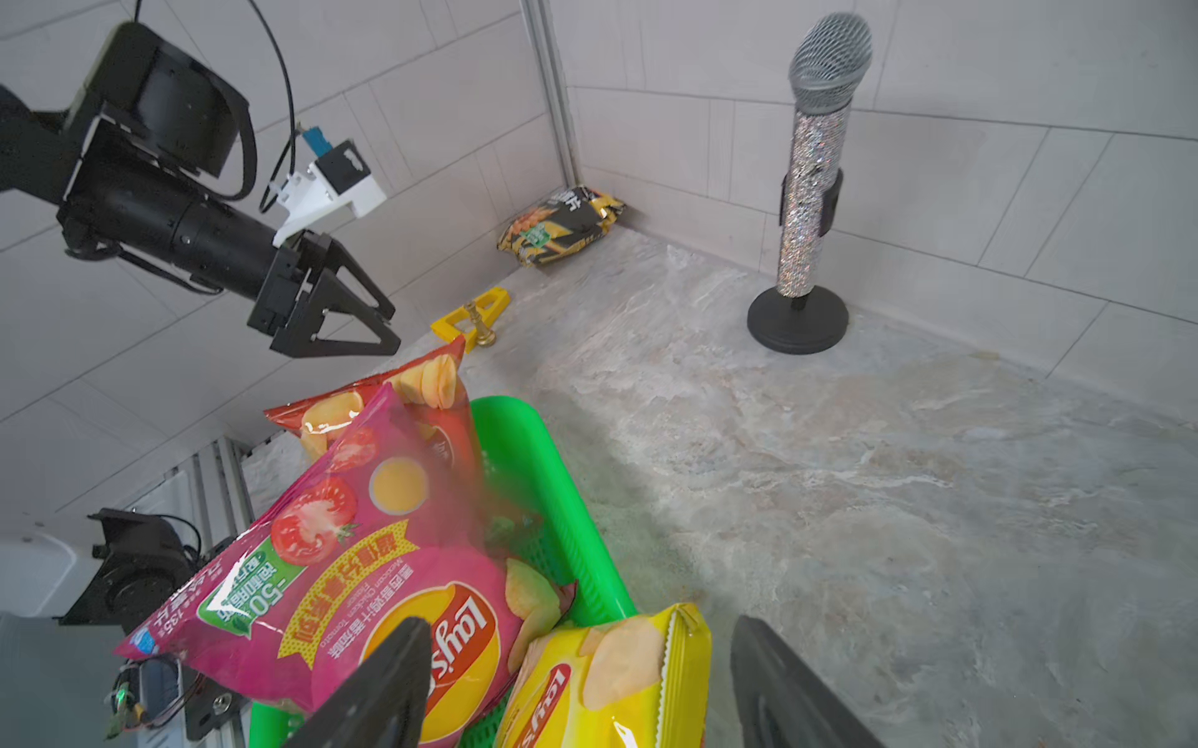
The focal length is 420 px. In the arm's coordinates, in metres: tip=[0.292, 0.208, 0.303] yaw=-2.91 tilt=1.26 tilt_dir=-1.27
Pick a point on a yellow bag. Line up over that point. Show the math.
Yellow bag: pixel (609, 687)
Where the gripper would land: (638, 733)
Gap right in the image ≈ -0.012 m
Gap up in the image ≈ 0.017 m
Image right, in the arm's axes = (cos(yaw), sin(yaw)) = (cos(-2.91), sin(-2.91)) = (-0.973, -0.230)
Image up, in the arm's axes = (-sin(yaw), cos(yaw)) = (0.230, -0.973)
Move = gap right · image right + gap up · image up = -0.012 · (-0.973, -0.230) + 0.017 · (0.230, -0.973) = (0.016, -0.014) m
Target = tip + move = (0.292, 0.208) + (0.016, -0.014) = (0.308, 0.194) m
Length of the move = √(0.016² + (-0.014)²) = 0.021 m
Lined up before moving (within 0.02 m)? 0.021 ≥ 0.02, so no
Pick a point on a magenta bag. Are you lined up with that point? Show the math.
Magenta bag: pixel (359, 554)
Where the gripper would land: (638, 733)
Gap right in the image ≈ -0.179 m
Gap up in the image ≈ 0.097 m
Image right, in the arm's axes = (cos(yaw), sin(yaw)) = (cos(-2.91), sin(-2.91)) = (-0.973, -0.230)
Image up, in the arm's axes = (-sin(yaw), cos(yaw)) = (0.230, -0.973)
Move = gap right · image right + gap up · image up = -0.179 · (-0.973, -0.230) + 0.097 · (0.230, -0.973) = (0.196, -0.053) m
Target = tip + move = (0.292, 0.208) + (0.196, -0.053) = (0.488, 0.155) m
Length of the move = √(0.196² + (-0.053)²) = 0.203 m
Lined up (within 0.02 m)? 0.203 ≥ 0.02, so no
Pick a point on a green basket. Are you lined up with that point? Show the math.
Green basket: pixel (530, 458)
Where the gripper would land: (638, 733)
Gap right in the image ≈ -0.096 m
Gap up in the image ≈ 0.218 m
Image right, in the arm's axes = (cos(yaw), sin(yaw)) = (cos(-2.91), sin(-2.91)) = (-0.973, -0.230)
Image up, in the arm's axes = (-sin(yaw), cos(yaw)) = (0.230, -0.973)
Move = gap right · image right + gap up · image up = -0.096 · (-0.973, -0.230) + 0.218 · (0.230, -0.973) = (0.144, -0.190) m
Target = tip + move = (0.292, 0.208) + (0.144, -0.190) = (0.436, 0.018) m
Length of the move = √(0.144² + (-0.190)²) = 0.238 m
Lined up (within 0.02 m)? 0.238 ≥ 0.02, so no
